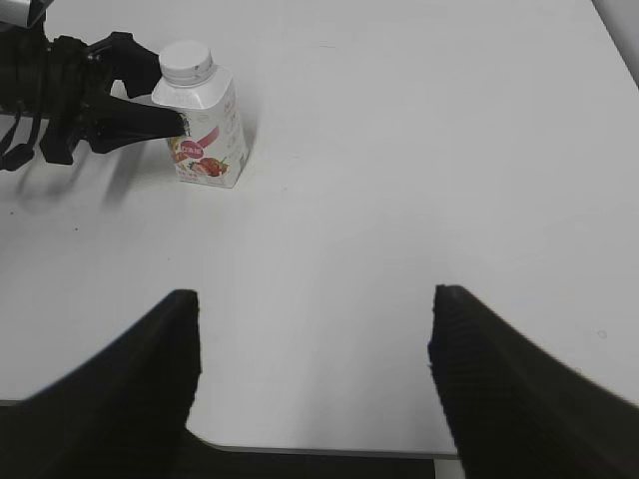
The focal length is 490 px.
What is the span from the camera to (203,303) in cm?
39.1

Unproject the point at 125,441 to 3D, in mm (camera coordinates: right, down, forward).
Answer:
(-31, 35, 78)

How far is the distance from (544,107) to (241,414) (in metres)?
0.419

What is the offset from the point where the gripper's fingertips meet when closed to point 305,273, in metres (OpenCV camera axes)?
(-0.013, 0.018, 0.283)

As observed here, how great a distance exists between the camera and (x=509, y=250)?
0.409 metres

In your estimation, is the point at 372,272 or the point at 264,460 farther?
the point at 372,272

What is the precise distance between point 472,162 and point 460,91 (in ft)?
0.343

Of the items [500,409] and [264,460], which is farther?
[264,460]

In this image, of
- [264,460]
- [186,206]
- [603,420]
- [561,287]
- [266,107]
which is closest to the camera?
[603,420]

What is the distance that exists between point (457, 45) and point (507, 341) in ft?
1.823

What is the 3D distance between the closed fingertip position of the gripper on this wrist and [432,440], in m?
0.248

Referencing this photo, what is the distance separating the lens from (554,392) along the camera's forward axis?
0.075m

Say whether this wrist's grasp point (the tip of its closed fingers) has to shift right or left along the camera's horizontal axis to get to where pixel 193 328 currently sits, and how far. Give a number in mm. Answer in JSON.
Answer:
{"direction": "left", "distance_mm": 29}

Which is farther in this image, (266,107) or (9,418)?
(266,107)

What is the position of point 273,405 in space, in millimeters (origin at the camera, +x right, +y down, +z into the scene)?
(-34, 128, 342)

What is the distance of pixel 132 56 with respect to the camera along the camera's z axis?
16.47 inches

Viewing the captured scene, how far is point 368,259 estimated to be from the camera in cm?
40.9

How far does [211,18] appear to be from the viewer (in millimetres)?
635

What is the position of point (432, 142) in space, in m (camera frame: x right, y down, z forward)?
(0.111, -0.079, 0.488)

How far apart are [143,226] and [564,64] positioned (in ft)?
1.574

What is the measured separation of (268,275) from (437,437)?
0.571 ft

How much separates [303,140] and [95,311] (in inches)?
9.71

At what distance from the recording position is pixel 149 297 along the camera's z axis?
39.6 cm

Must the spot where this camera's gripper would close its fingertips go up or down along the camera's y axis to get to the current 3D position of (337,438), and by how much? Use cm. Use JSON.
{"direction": "down", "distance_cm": 11.9}

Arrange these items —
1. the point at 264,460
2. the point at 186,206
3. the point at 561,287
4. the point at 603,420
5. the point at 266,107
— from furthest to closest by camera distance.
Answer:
1. the point at 266,107
2. the point at 186,206
3. the point at 561,287
4. the point at 264,460
5. the point at 603,420

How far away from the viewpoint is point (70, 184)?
47.3 cm

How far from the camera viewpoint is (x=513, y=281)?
392 millimetres
